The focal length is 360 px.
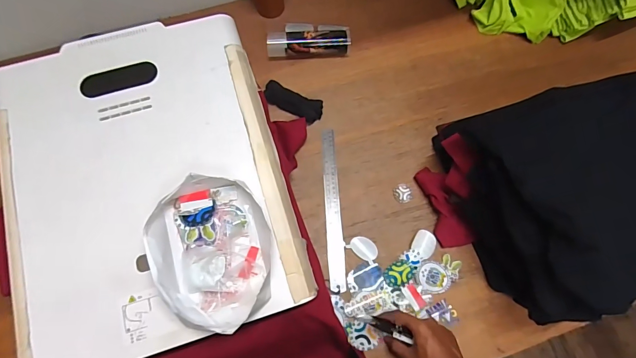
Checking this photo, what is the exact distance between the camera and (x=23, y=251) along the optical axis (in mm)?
510

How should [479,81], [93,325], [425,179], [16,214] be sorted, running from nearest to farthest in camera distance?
[93,325] → [16,214] → [425,179] → [479,81]

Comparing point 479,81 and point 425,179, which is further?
point 479,81

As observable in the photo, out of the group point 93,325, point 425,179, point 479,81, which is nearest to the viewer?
point 93,325

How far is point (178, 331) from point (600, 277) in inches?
22.96

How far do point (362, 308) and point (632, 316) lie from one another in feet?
4.550

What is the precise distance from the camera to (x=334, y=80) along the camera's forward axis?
2.605 ft

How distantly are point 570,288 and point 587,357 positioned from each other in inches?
46.08

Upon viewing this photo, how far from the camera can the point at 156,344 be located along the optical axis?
0.485m

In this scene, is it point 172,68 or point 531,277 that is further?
point 172,68

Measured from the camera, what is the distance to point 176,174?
21.82 inches

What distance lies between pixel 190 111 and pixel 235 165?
0.396 feet

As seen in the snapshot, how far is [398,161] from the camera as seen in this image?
2.445 feet

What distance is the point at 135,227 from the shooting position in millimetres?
528

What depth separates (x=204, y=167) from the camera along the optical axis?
21.96 inches

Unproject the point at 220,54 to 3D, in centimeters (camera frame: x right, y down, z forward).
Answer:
(-16.5, -21.0, 60.9)

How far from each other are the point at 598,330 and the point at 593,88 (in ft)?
3.957

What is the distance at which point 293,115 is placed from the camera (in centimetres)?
77.4

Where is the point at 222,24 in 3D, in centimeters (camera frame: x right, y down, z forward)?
(-16.8, -27.0, 63.0)

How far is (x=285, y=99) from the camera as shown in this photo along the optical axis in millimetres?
771

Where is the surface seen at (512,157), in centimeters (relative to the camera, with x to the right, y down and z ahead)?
(29.5, -3.2, 54.5)

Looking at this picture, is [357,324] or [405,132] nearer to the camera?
[357,324]

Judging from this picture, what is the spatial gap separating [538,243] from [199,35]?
2.079 ft
